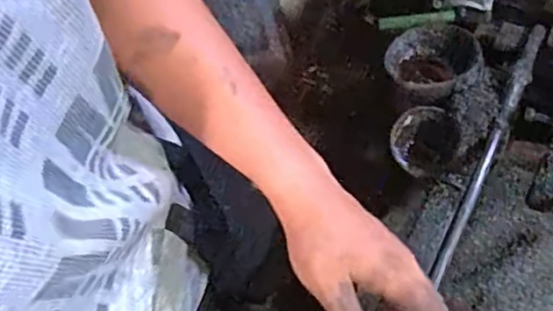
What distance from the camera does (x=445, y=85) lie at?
2.440ft

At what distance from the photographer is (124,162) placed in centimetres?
45.6

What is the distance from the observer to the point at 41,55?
0.319 meters

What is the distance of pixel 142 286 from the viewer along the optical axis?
17.74 inches

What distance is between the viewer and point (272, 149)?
424 mm

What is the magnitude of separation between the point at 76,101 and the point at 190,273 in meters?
0.225

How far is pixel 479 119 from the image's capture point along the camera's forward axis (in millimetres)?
707

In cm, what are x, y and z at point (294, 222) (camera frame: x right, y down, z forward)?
(1.5, 4.5, 42.4)

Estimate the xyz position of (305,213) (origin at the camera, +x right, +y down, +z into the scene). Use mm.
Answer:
(22, 39, 422)

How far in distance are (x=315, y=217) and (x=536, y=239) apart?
0.805 m

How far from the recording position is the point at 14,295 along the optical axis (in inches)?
12.49

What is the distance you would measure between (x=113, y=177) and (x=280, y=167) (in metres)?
0.110

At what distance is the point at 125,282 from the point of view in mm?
444

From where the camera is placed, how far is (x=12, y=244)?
0.302m

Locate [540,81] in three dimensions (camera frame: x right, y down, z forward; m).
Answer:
(0.317, -0.089, 0.697)
